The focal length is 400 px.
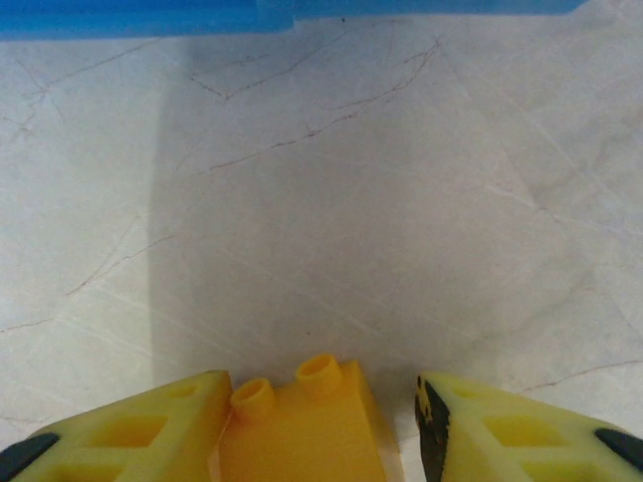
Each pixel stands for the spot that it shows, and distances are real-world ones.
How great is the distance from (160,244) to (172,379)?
0.033 meters

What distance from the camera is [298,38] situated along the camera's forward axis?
79mm

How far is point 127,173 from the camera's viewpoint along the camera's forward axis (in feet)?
0.283

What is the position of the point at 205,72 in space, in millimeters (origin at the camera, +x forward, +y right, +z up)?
(81, -23, 35)

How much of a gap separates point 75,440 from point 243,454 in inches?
1.14

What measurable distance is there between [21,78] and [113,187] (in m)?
0.029

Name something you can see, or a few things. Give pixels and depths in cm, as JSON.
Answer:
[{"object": "yellow-orange brick", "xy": [301, 427], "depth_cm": 7.4}]

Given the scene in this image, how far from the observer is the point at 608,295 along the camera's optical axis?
0.281ft

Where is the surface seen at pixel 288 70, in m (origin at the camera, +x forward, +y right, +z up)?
(0.080, -0.006, 0.035)

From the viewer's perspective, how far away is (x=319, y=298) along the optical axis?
3.52 inches

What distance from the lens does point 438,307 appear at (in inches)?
3.47

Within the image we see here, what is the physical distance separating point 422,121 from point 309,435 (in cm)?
6.5

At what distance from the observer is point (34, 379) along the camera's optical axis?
9.8 cm

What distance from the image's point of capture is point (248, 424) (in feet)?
0.255

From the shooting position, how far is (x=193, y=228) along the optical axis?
8.8 cm

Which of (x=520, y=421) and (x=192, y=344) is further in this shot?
(x=192, y=344)

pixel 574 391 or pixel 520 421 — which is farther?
pixel 574 391
